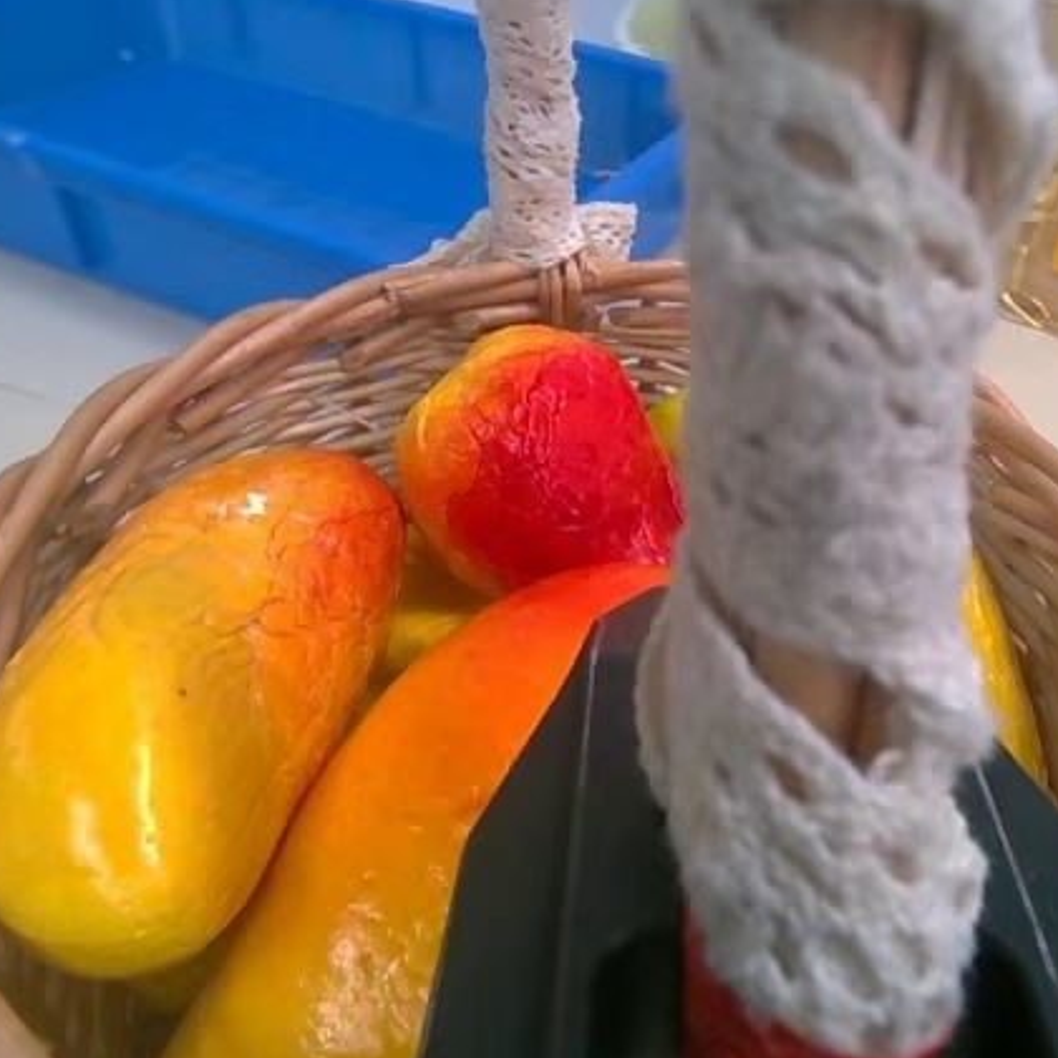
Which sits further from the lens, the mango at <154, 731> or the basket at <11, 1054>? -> the mango
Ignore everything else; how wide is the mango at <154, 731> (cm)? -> 4.2 centimeters
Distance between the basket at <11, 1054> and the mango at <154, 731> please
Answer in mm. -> 41 millimeters
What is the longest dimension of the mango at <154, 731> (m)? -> 0.089 meters
